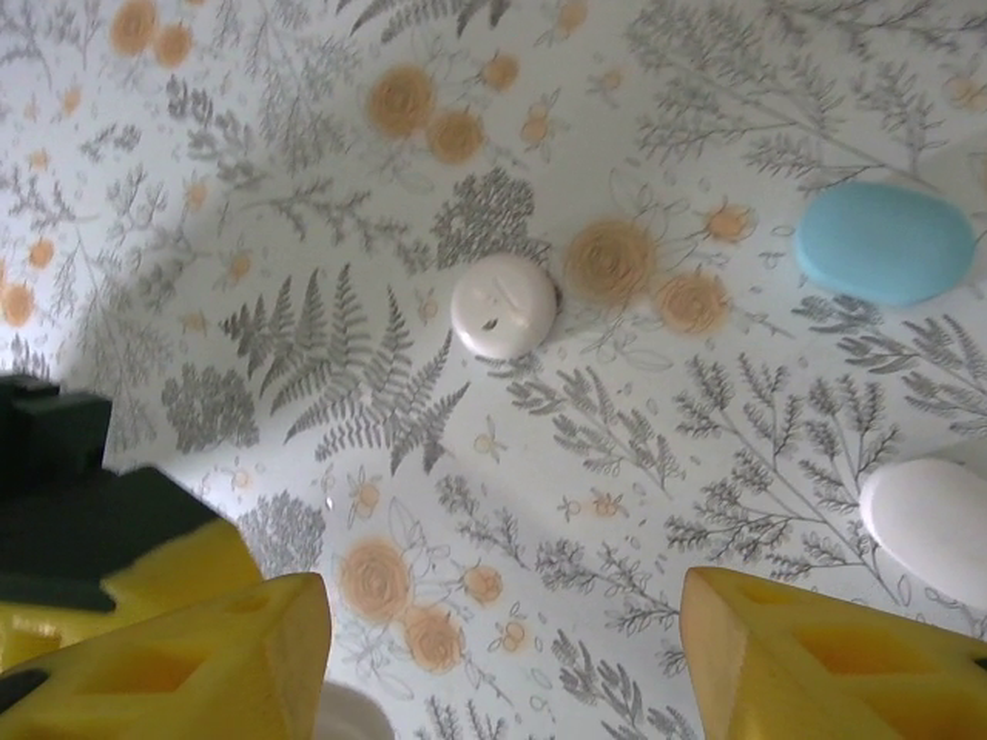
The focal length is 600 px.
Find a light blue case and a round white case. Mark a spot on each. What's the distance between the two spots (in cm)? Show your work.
Light blue case: pixel (882, 241), depth ≈ 22.2 cm
Round white case: pixel (505, 306), depth ≈ 27.2 cm
Offset in the image plane ≈ 14.1 cm
Depth offset = 27.2 - 22.2 = 5.0 cm
Straight-line distance = √(offset in the image plane² + depth offset²) = √(14.1² + 5.0²) = 15.0 cm
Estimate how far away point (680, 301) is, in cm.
26.8
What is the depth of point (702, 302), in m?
0.265
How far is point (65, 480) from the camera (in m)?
0.144
